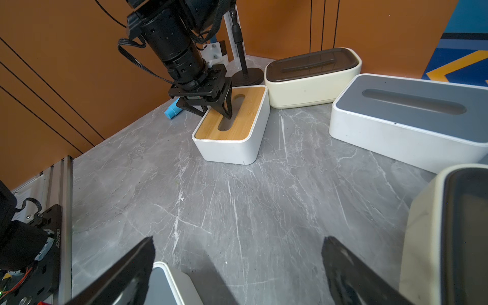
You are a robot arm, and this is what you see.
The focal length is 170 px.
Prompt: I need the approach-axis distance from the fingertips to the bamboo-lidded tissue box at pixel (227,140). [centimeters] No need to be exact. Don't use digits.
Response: Twenty-two centimetres.

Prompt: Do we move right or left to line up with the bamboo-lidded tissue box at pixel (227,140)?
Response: Left.

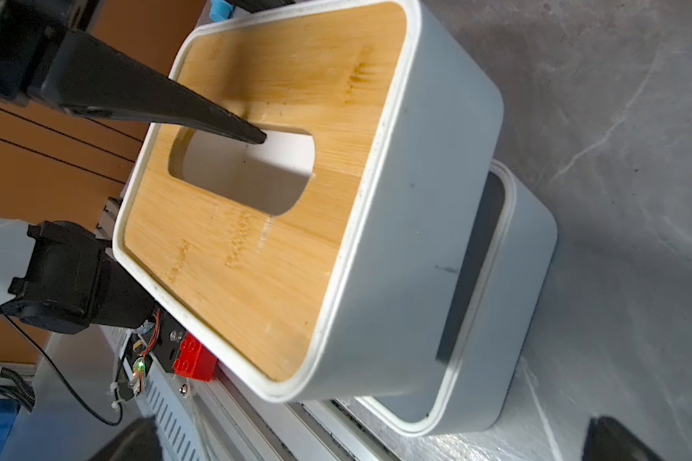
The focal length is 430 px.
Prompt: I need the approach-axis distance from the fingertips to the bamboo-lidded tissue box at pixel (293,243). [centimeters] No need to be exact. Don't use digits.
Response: Six centimetres.

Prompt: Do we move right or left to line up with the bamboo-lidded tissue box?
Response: Left.

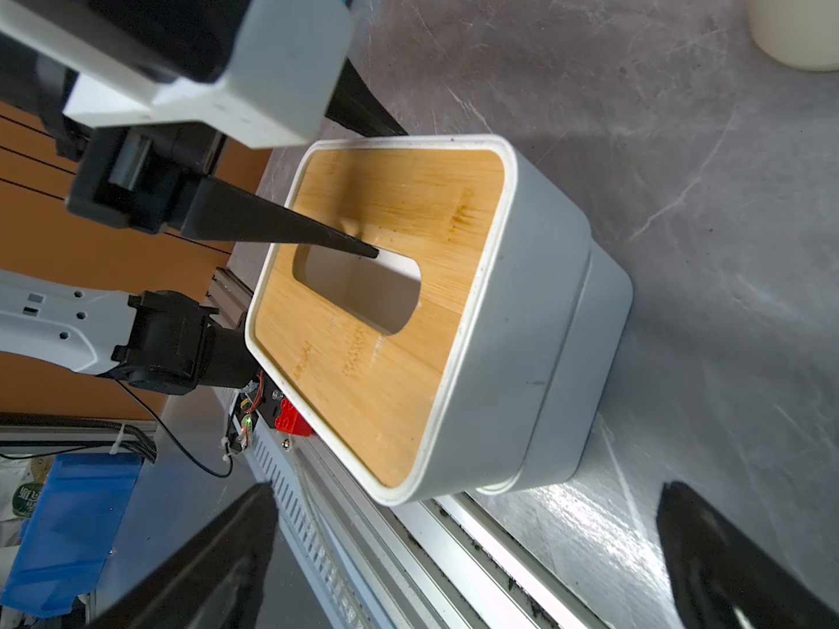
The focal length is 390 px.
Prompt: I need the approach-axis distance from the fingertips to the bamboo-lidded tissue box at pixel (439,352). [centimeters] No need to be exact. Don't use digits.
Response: Five centimetres.

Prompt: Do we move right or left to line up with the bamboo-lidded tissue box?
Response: Left.

